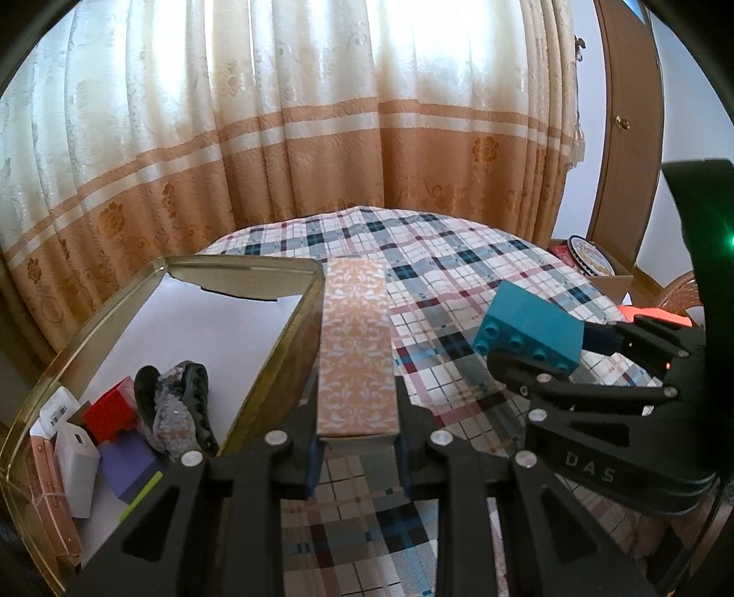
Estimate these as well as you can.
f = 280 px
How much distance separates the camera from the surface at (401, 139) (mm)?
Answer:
502 millimeters or so.
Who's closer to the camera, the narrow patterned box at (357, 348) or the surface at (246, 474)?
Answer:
That's the surface at (246, 474).
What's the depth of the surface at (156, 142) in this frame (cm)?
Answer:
I'd estimate 36.9 centimeters.
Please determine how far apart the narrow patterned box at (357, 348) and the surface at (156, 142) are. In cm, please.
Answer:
Roughly 60.2 centimeters in a straight line.
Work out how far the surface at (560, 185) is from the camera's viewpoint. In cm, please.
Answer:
About 61.2 centimeters.
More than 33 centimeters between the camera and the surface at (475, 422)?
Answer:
no
